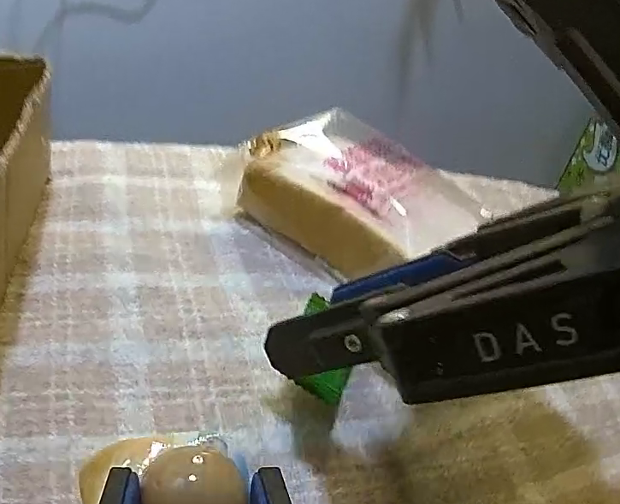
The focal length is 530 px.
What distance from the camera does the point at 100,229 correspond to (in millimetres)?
224

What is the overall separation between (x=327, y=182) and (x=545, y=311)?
16.1 cm

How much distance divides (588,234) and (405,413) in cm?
11.9

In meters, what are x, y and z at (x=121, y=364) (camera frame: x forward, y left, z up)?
(0.170, 0.065, -0.038)

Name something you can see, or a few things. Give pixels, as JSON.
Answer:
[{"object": "cardboard box", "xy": [5, 225]}]

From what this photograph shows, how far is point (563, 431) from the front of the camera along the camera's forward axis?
0.213 m

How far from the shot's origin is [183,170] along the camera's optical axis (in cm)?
28.4

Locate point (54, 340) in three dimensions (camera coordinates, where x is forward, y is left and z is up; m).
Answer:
(0.169, 0.090, -0.030)

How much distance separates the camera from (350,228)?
0.231m

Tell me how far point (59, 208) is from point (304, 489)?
0.555 ft

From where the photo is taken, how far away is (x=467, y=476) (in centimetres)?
17.7

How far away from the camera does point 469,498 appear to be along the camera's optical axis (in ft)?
0.556

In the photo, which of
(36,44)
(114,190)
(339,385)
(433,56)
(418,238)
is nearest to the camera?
(339,385)

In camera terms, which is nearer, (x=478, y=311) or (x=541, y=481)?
(x=478, y=311)

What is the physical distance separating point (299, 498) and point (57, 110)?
25.79 inches

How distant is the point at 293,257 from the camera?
0.245m

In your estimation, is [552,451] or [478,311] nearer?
[478,311]

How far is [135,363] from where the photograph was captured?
6.81 inches
